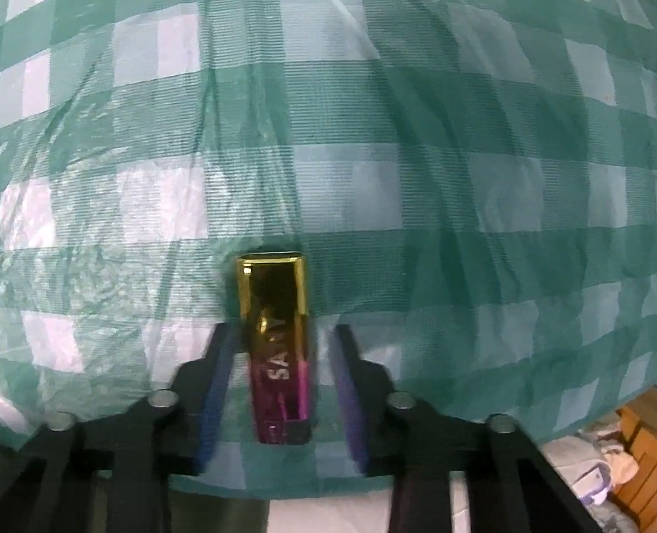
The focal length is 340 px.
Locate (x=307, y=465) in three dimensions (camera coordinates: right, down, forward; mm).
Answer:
(-7, 90, 136)

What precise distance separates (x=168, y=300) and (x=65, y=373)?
0.07 meters

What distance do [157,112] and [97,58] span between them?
38 mm

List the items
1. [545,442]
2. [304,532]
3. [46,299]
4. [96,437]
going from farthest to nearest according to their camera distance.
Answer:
[304,532]
[545,442]
[46,299]
[96,437]

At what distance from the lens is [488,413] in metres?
0.14

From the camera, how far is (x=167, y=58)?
93 mm

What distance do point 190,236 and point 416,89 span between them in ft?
0.30

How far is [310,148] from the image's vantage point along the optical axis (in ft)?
0.35

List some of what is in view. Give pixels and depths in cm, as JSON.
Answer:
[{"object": "green-and-white checked plastic tablecloth", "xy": [350, 111], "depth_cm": 10.4}]

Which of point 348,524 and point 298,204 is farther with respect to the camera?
point 348,524

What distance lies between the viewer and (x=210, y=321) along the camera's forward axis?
11.8 cm

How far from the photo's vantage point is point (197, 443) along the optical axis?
0.06m

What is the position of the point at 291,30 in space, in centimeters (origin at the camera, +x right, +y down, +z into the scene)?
(-1.0, -7.9, 9.5)

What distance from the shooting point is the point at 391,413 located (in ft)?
0.24

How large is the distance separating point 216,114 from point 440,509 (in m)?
0.12

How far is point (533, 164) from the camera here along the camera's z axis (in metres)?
0.11

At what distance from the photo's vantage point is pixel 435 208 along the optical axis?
114mm

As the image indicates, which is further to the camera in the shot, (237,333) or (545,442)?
(545,442)
